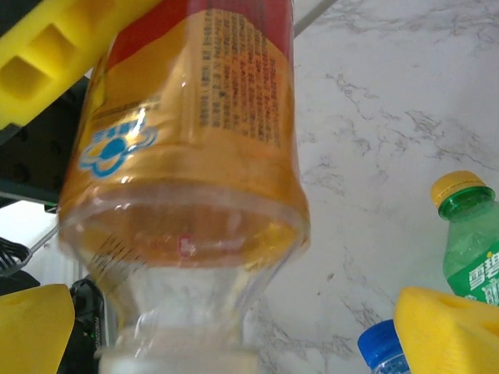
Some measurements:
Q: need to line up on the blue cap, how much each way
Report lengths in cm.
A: The offset is 7.9 centimeters to the right and 8.6 centimeters down.
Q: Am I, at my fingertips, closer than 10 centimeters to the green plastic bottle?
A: no
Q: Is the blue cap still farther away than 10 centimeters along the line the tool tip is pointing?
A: no
